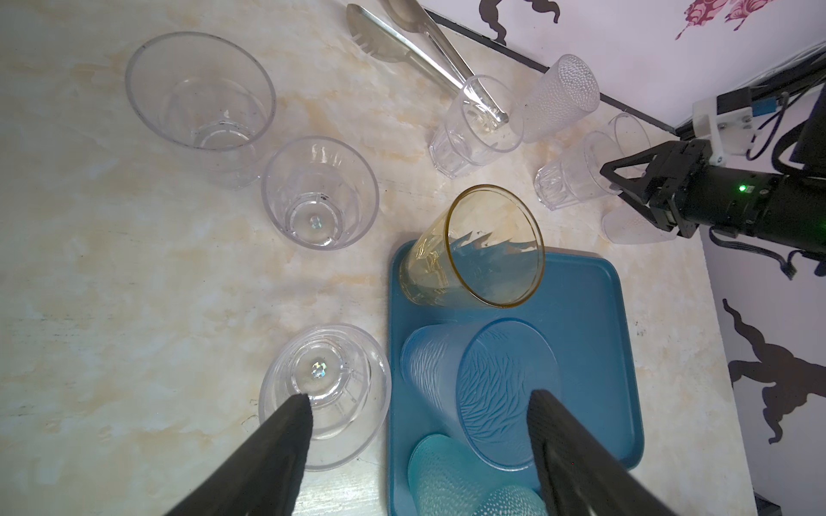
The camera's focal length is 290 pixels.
Question: fingertips—the teal-blue tray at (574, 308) distance (cm)? Reply in plain English.
Answer: It's 38.7 centimetres.

